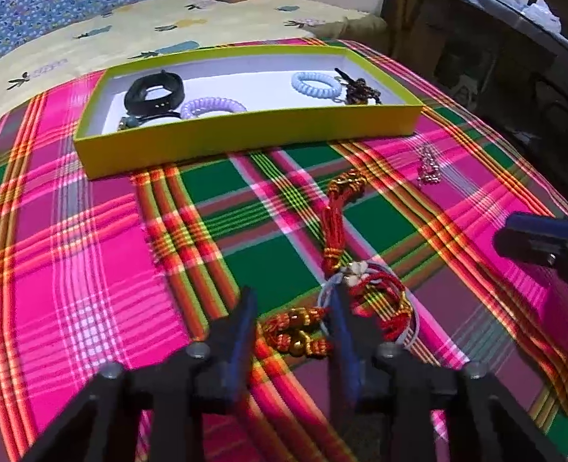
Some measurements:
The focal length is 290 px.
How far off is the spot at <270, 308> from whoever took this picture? Roughly 0.133 metres
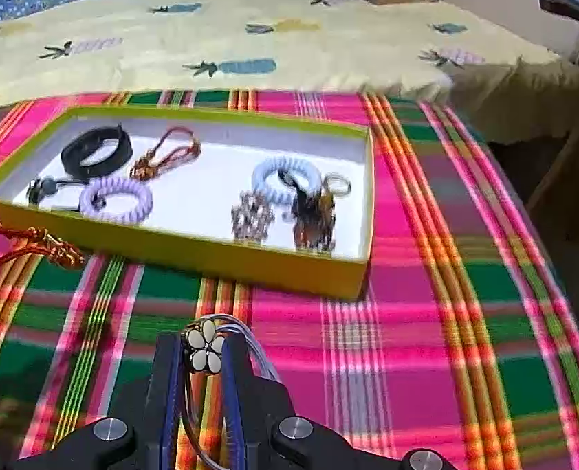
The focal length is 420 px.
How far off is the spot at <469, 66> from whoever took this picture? Roughly 0.794 metres
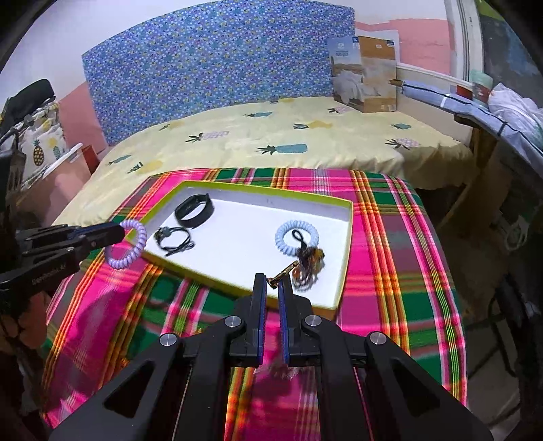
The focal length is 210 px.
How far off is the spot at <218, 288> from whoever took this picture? Roughly 0.201 metres
